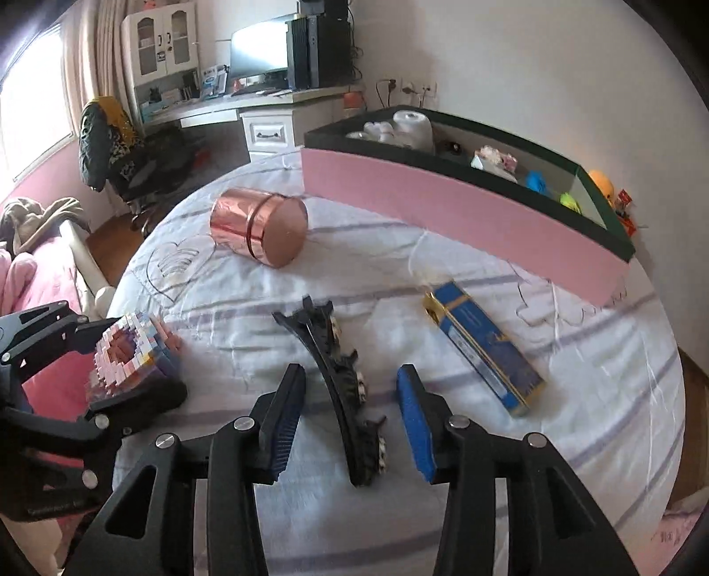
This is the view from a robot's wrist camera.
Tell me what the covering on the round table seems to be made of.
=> It seems to be made of fabric.
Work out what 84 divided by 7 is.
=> 84 divided by 7 is 12.
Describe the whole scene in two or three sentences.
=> Black robotic grippers reach over a round table covered with a white, striped cloth, where a shiny copper-coloured cylinder, a slim blue and gold box and a long black clip-like item are lying. A pink box with a dark green rim sits at the far side, holding assorted small things. Behind the table are a desk with a monitor, a chair with clothing draped over it and a bright window.
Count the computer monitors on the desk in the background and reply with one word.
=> One
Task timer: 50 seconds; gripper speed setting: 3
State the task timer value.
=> The task timer is 50 seconds.
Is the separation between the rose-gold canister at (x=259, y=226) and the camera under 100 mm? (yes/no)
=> No.
